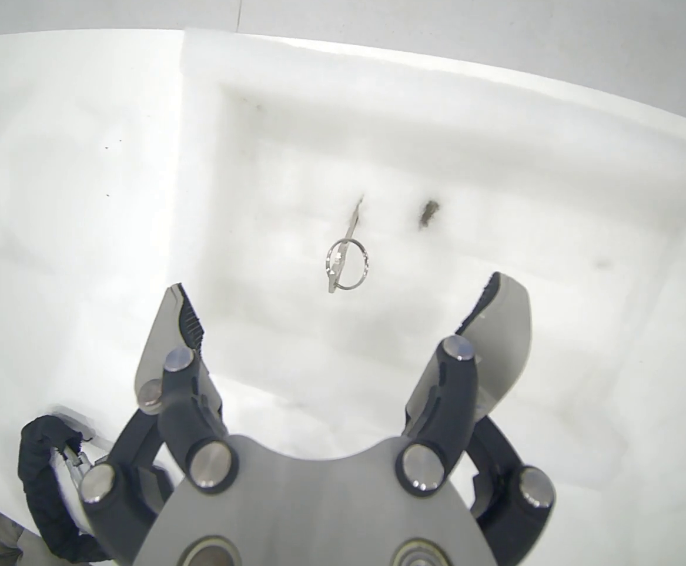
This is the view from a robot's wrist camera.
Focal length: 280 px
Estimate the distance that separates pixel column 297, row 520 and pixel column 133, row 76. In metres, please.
0.237
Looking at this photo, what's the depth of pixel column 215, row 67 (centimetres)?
15.2
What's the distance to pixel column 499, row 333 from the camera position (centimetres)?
8.4
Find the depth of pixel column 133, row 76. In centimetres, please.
15.7
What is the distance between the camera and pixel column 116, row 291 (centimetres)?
20.1
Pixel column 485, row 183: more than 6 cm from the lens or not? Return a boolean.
true
